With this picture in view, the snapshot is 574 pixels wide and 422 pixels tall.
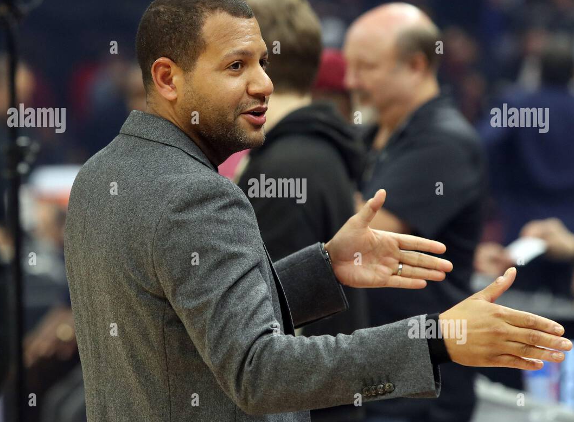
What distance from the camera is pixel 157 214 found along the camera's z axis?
3.23 metres

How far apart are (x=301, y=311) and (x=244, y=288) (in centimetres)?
104

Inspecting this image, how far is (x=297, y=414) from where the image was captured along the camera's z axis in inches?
149

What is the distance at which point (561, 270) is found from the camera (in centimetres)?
1070

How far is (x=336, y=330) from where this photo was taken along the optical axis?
5.61 m

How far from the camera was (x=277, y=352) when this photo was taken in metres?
3.10

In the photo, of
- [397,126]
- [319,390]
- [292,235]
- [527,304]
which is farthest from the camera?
[527,304]

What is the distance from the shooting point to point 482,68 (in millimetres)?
18120

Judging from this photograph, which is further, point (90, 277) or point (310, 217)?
point (310, 217)

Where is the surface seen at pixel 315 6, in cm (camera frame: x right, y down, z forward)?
(26, -190, 1863)

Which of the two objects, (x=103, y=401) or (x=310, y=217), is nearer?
(x=103, y=401)

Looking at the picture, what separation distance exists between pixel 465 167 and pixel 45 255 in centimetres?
545

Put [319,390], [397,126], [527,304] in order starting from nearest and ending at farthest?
[319,390] < [397,126] < [527,304]

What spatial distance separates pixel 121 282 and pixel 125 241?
2.9 inches

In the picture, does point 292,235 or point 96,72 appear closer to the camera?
point 292,235

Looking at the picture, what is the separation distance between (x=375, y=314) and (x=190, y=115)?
3.08 meters

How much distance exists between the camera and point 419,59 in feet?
23.4

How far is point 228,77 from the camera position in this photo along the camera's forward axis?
3582 millimetres

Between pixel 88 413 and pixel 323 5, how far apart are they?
50.6ft

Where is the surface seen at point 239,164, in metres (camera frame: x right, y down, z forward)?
(-0.14, -0.14, 6.12)

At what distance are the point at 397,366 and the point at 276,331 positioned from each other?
8.2 inches

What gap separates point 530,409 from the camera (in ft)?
25.9

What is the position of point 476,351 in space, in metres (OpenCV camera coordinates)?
(0.29, 0.22, 3.11)
